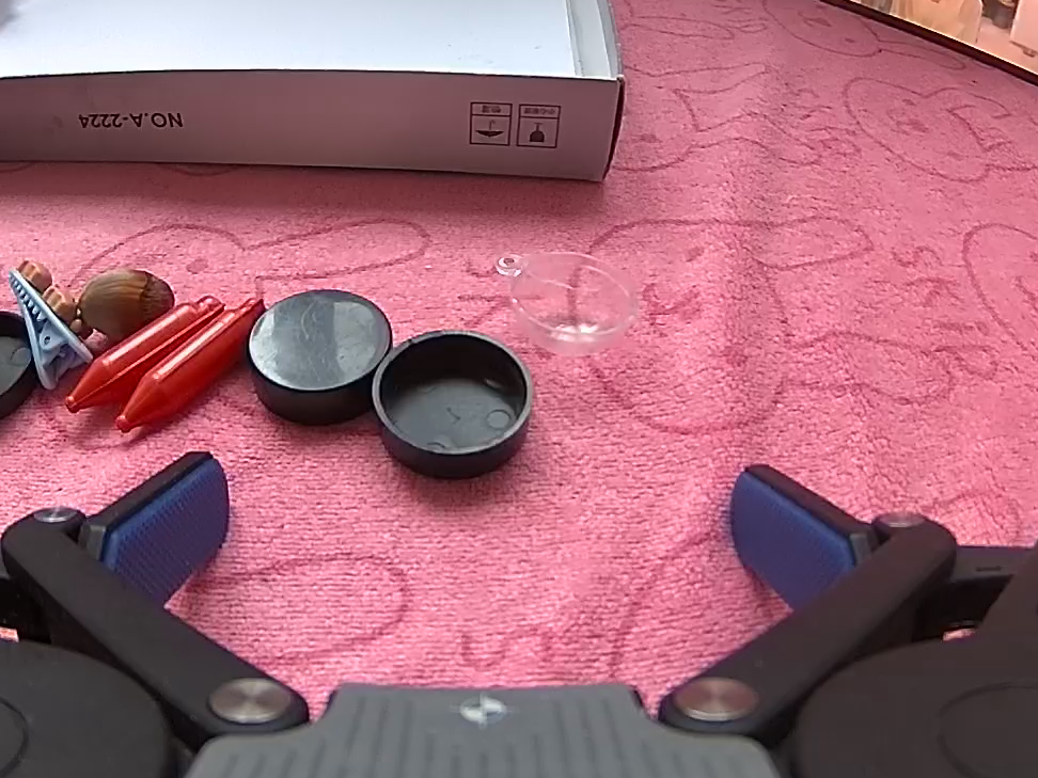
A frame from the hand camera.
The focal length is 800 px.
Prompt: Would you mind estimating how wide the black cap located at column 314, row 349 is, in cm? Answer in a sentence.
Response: The black cap located at column 314, row 349 is roughly 3.0 cm across.

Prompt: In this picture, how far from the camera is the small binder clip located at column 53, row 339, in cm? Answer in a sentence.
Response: Seen from the camera, the small binder clip located at column 53, row 339 lies at a depth of 17.0 cm.

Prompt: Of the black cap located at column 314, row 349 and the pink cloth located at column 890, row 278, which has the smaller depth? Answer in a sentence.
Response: Looking at the black cap located at column 314, row 349 and the pink cloth located at column 890, row 278, what sits nearer the lens is the black cap.

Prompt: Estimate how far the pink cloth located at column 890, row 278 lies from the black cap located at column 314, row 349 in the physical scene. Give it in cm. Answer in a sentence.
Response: Taking depth into account, the black cap located at column 314, row 349 and the pink cloth located at column 890, row 278 are 16.3 cm apart.

